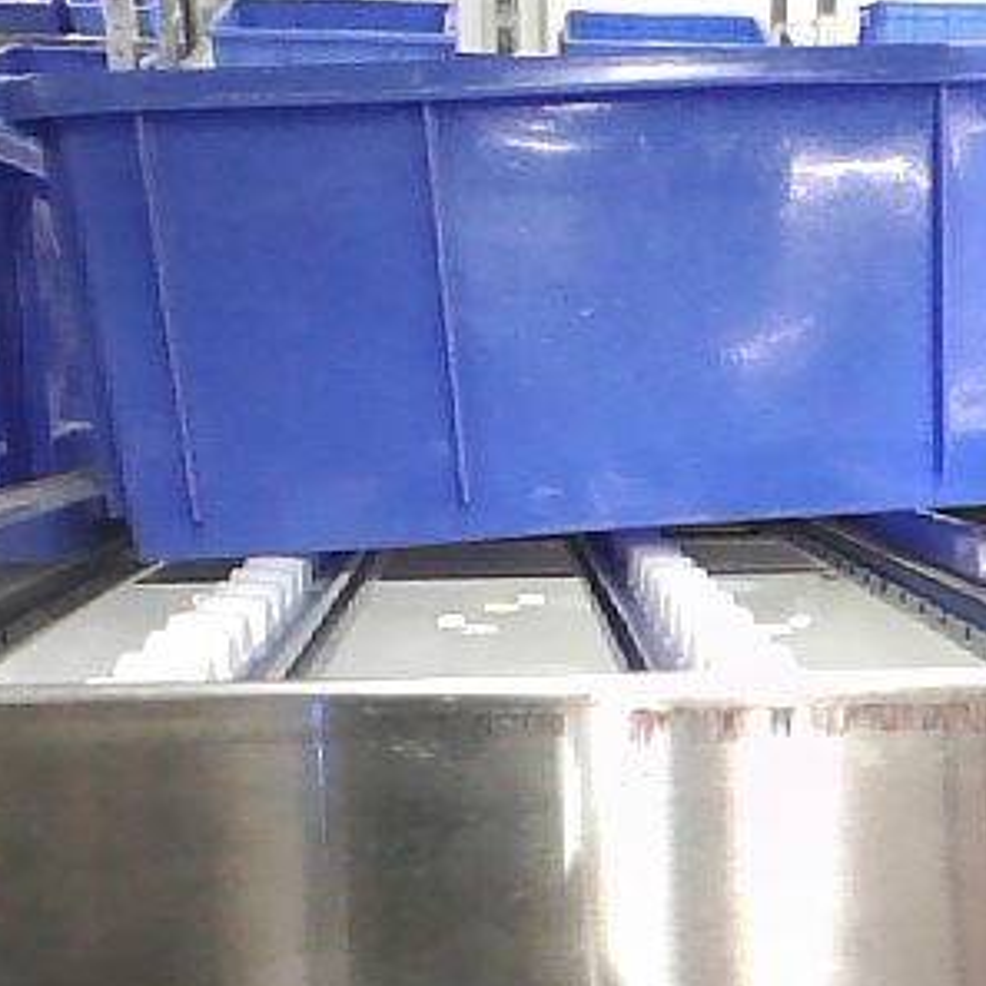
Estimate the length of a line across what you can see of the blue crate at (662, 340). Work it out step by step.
Actual size ≈ 16.5 cm
Opposite edges: (650, 67), (670, 518)
Size in pixels = √((670 - 650)² + (518 - 67)²) = 451 px
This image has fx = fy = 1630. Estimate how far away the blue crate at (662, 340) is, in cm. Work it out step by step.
Distance from the camera = focal length × actual size / size in pixels = 1630 × 16.5 / 451 = 59.6 cm
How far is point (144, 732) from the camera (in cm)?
25.0
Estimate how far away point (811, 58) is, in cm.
57.9
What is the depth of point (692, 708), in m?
0.263
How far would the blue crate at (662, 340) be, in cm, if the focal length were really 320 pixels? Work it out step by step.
Distance from the camera = focal length × actual size / size in pixels = 320 × 16.5 / 451 = 11.7 cm
